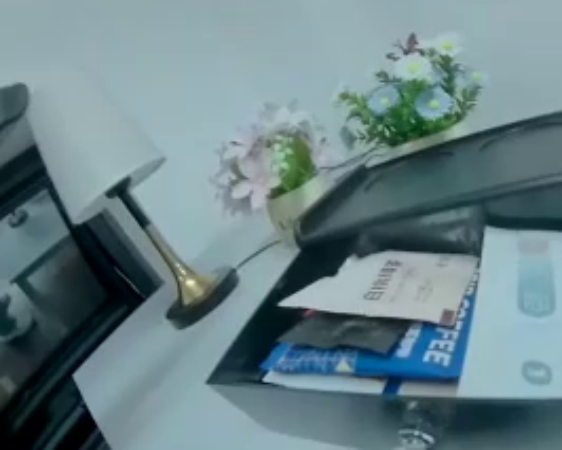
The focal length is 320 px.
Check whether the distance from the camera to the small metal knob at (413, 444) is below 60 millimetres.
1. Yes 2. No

2. No

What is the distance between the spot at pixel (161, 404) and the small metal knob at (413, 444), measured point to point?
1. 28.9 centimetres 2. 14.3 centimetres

1. 28.9 centimetres

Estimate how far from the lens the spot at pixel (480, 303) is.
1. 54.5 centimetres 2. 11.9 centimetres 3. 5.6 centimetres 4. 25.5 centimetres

2. 11.9 centimetres

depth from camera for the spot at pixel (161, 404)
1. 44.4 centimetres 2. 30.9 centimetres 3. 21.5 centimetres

2. 30.9 centimetres

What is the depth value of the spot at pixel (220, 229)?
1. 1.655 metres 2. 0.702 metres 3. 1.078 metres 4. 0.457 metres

3. 1.078 metres

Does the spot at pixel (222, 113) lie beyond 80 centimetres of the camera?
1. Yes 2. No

1. Yes

